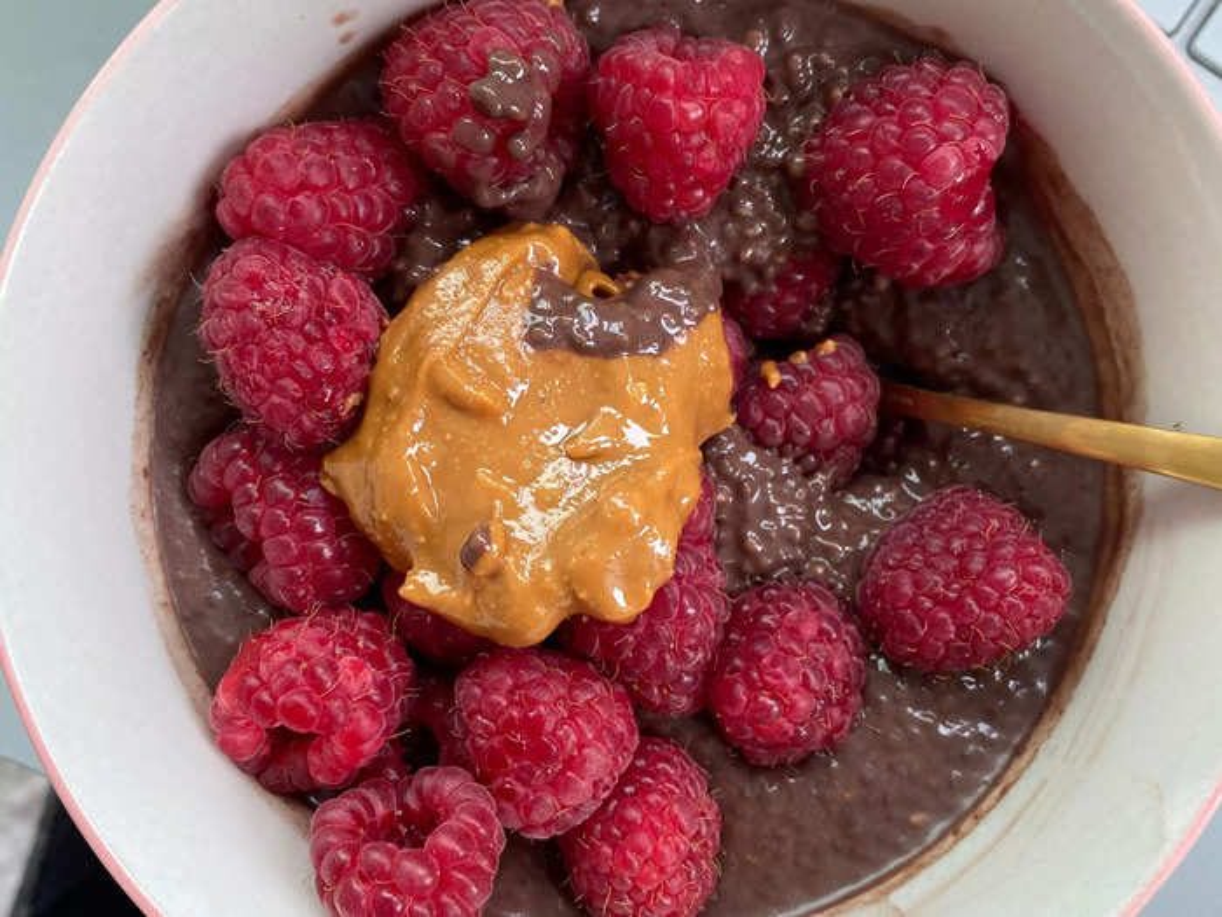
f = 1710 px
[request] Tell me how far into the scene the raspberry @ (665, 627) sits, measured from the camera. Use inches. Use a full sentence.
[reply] The image puts the raspberry @ (665, 627) at a depth of 7.8 inches.
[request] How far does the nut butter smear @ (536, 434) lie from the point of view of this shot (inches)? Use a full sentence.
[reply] Judging by eye, the nut butter smear @ (536, 434) is 7.6 inches from the camera.
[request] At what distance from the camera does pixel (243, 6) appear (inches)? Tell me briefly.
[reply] From the lens, pixel (243, 6) is about 7.2 inches away.
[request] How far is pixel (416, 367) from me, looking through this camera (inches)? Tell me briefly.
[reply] Pixel (416, 367) sits 7.6 inches from the camera.
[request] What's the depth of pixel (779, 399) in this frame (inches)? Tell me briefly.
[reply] Measured from the camera, pixel (779, 399) is 8.5 inches away.
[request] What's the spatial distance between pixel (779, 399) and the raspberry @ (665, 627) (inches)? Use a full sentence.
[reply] A straight line from pixel (779, 399) to the raspberry @ (665, 627) would be 1.4 inches long.
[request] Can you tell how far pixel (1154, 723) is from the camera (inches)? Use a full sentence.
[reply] Seen from the camera, pixel (1154, 723) lies at a depth of 7.6 inches.
